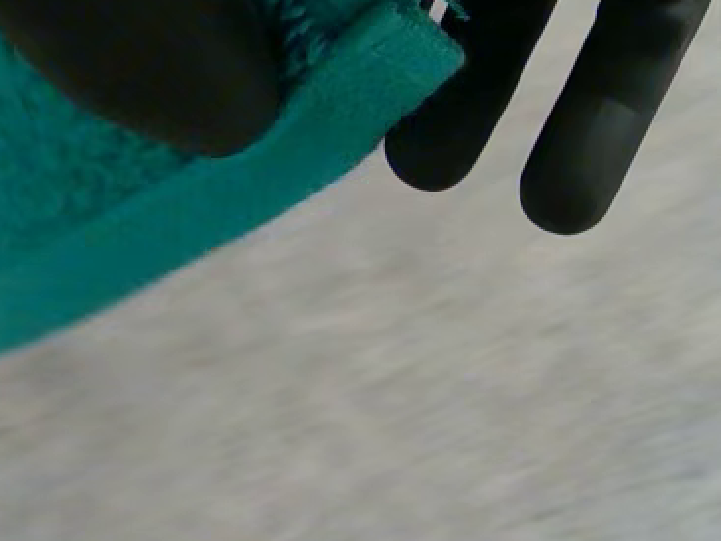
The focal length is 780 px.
Prompt: Quick one: depth of the spot at column 504, row 461? Answer in cm.
Response: roughly 57.1 cm

Prompt: Not the pixel distance, the real one: how far is the spot at column 117, row 459 from the spot at column 382, row 324? Answer in cm.
Response: roughly 20.3 cm

Prompt: does the camera sit more than 90 cm from the spot at column 117, row 459
Reply YES or NO.
Response: NO

Prompt: Tell me the distance from the camera to the spot at column 382, row 324. Answer in cm.
Response: roughly 55.4 cm

Prompt: i need the depth for the spot at column 569, row 44
Answer in cm.
Response: roughly 56.1 cm

Prompt: The spot at column 648, row 316 — depth? Answer in cm.
Response: roughly 58.1 cm

Prompt: I'd like the distance from the camera to the spot at column 488, row 170. Answer in cm.
Response: roughly 55.9 cm

